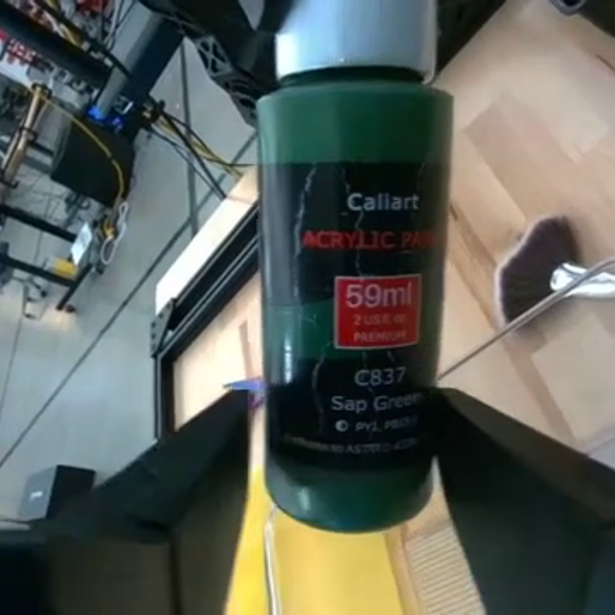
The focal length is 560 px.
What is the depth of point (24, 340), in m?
5.504
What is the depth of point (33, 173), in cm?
490.6
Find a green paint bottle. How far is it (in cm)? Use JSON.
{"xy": [352, 257], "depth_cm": 8.5}
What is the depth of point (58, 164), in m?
4.302
